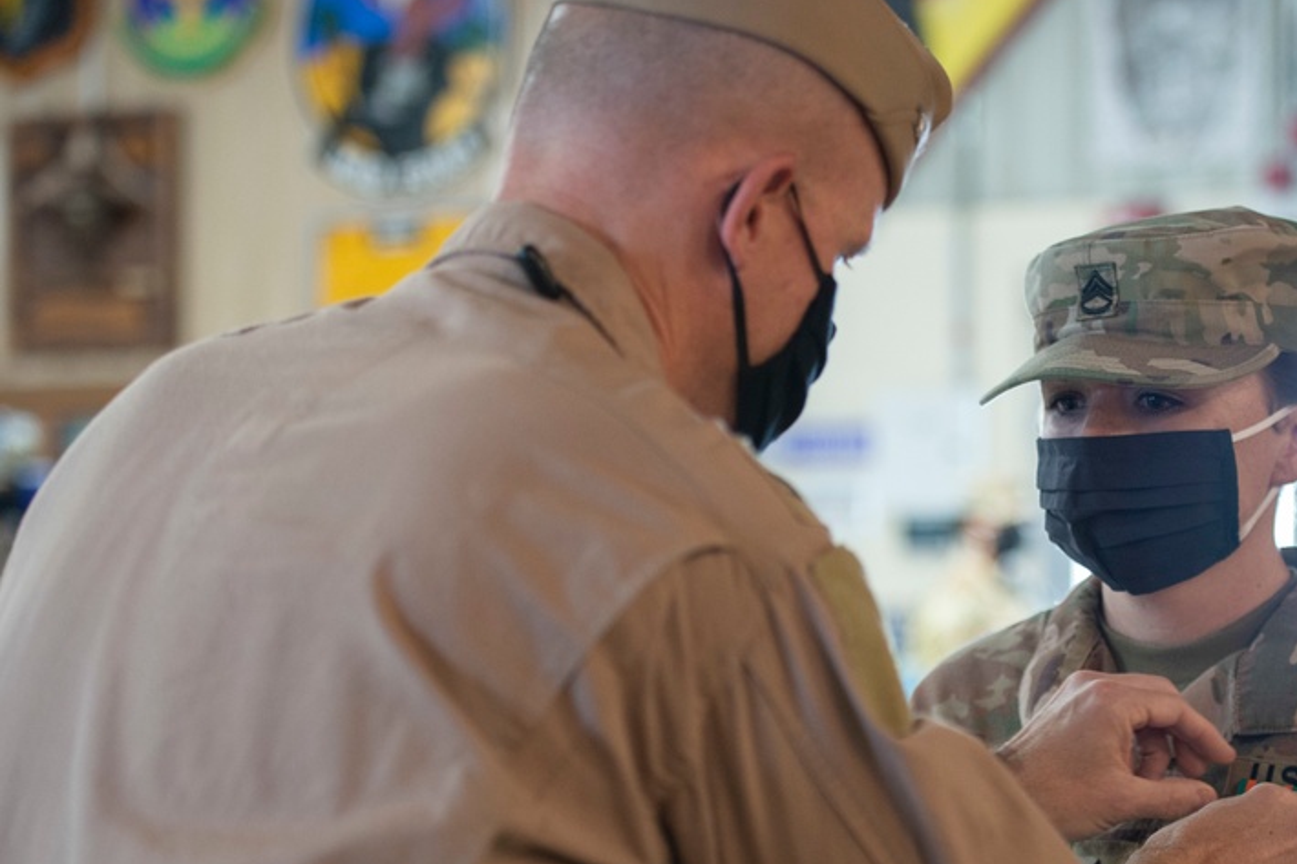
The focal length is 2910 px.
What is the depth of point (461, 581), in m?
1.405
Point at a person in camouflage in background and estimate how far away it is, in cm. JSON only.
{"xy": [1296, 713], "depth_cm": 182.1}
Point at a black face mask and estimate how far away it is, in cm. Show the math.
Pixel: (784, 368)
Edges: (757, 452), (797, 201)
Size in pixels = sqrt((797 - 757)^2 + (452 - 201)^2) = 254 px
True size: about 14.4 cm
Depth = focal length * true size / size in pixels = 2910 * 14.4 / 254 = 165.0 cm
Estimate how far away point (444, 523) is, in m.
1.410
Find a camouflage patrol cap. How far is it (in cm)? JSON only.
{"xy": [1177, 302], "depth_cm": 186.0}
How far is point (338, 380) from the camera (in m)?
1.481
